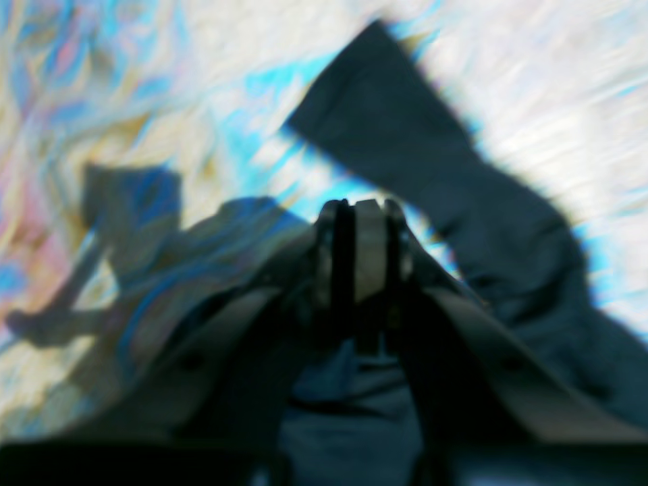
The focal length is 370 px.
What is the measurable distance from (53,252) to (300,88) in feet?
0.56

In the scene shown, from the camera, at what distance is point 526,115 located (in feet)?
0.91

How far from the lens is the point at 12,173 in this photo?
21.1 centimetres

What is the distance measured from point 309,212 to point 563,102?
0.23m

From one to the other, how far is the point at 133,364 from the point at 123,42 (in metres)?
0.18

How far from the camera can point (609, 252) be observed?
294mm

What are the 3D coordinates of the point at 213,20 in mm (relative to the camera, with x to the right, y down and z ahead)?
(-65, -133, 228)

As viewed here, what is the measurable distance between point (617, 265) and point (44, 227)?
1.369 feet

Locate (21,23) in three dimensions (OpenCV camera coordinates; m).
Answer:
(-0.161, -0.117, 0.210)

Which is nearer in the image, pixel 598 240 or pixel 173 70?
pixel 173 70

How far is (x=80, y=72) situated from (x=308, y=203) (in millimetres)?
144

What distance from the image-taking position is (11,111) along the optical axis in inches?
8.28

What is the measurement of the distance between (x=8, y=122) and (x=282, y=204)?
0.15 m

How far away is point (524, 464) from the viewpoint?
0.124 ft

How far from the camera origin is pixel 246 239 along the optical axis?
234 millimetres

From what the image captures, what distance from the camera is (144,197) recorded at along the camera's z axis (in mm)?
223

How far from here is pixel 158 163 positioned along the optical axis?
0.22 m

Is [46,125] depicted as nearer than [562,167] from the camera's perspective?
Yes

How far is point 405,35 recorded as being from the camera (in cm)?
25.3

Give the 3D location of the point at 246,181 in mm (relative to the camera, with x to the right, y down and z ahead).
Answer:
(-47, -38, 234)
